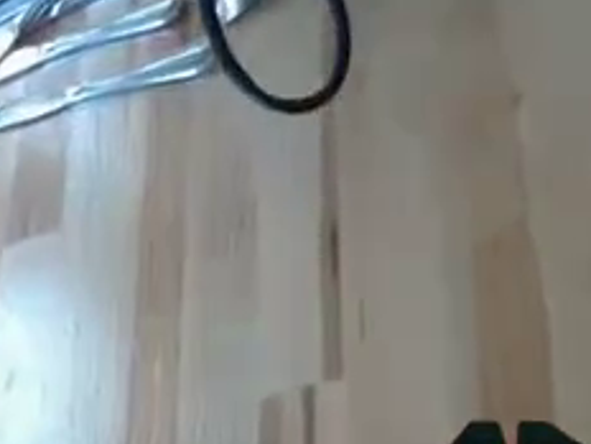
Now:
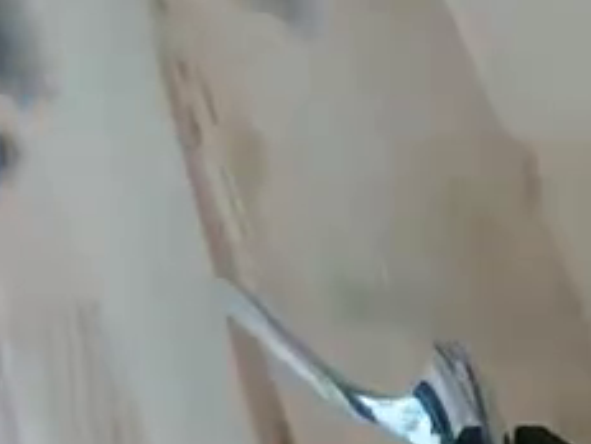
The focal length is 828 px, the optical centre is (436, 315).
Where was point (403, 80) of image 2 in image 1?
[459, 40]
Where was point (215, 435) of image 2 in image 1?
[295, 228]
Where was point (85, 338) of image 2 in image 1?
[237, 166]
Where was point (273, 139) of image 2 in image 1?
[375, 66]
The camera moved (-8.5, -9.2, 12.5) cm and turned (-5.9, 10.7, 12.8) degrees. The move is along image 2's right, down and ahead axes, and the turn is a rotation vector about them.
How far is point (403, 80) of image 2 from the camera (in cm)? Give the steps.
Match in image 1: (459, 40)
Lens distortion: small
Without the rotation = (459, 40) rotated by (5.9, -10.7, -12.8) degrees = (226, -45)
Disparity in x = 226 - 403 = -177 px
Pixels from centre = 226 - 436 = -210 px
Depth = (focal length * move right - pixels from centre * move ahead) / disparity = (828 * (-8.5) - (-210) * 12.5) / (-177) = (-7038 - (-2625)) / (-177) = -4413 / (-177) = 24.9 cm
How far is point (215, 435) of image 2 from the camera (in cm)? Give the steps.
Match in image 1: (295, 228)
Lens distortion: small
Without the rotation = (295, 228) rotated by (5.9, -10.7, -12.8) degrees = (99, 188)
Disparity in y = 188 - 435 = -247 px
Pixels from centre = 188 - 315 = -127 px
Depth = (focal length * move down - pixels from centre * move ahead) / disparity = (828 * (-9.2) - (-127) * 12.5) / (-247) = (-7617.6 - (-1587.5)) / (-247) = -6030.1 / (-247) = 24.4 cm
